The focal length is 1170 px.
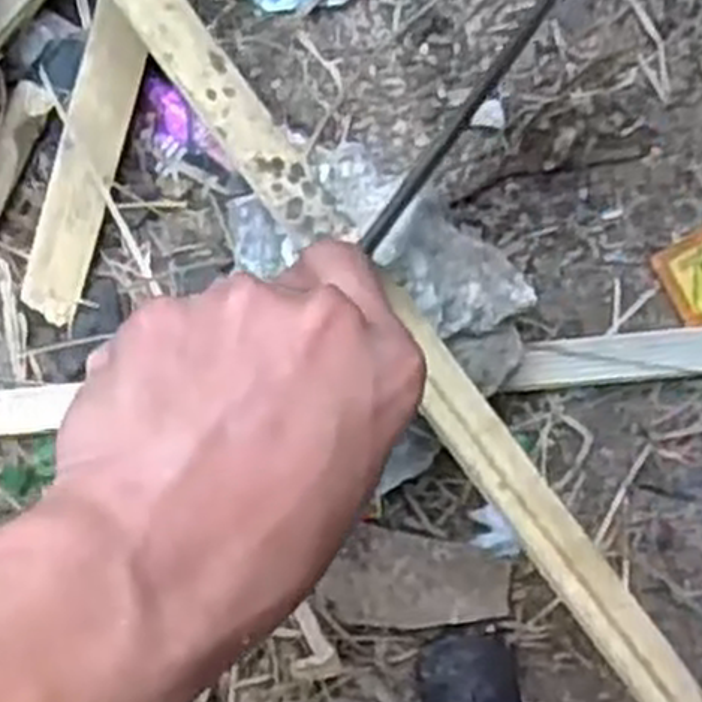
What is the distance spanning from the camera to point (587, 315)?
1.517 feet

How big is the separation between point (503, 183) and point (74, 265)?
16.9 cm

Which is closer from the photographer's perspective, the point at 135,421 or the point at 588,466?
the point at 135,421

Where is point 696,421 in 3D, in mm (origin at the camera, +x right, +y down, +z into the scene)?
(132, 28, 466)

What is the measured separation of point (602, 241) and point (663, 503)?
104mm

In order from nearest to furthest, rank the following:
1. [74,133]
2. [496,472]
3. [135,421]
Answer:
[135,421] < [496,472] < [74,133]

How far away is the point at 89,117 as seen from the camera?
1.413 ft

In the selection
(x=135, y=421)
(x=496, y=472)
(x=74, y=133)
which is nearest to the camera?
(x=135, y=421)

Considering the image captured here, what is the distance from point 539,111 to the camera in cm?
46.4

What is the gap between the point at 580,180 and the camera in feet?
1.522

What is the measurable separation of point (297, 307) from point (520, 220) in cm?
20.6

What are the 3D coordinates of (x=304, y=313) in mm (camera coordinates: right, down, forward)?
(-11, -9, 273)

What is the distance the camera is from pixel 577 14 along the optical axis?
0.472 metres

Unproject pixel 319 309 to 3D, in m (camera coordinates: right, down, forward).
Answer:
(-0.008, -0.010, 0.275)

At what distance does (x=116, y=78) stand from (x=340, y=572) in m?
0.205

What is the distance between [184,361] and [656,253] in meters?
0.249

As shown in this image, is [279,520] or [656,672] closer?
[279,520]

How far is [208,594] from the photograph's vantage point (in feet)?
0.823

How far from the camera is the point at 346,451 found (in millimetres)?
273

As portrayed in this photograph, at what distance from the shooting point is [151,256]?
1.489 feet

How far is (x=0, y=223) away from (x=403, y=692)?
0.245 metres

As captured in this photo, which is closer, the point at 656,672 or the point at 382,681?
the point at 656,672

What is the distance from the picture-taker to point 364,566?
45.1 cm
